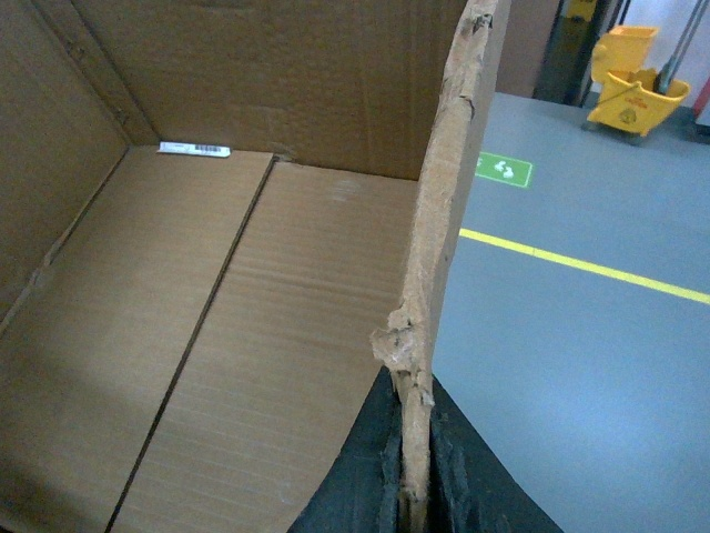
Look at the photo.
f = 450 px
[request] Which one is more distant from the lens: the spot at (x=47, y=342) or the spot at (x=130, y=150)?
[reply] The spot at (x=130, y=150)
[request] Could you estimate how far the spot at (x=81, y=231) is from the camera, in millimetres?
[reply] 344 millimetres
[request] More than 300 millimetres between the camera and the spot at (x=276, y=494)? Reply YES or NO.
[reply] NO
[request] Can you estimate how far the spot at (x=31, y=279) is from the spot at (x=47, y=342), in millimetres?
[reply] 56 millimetres
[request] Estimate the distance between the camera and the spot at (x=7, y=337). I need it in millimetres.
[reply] 304 millimetres
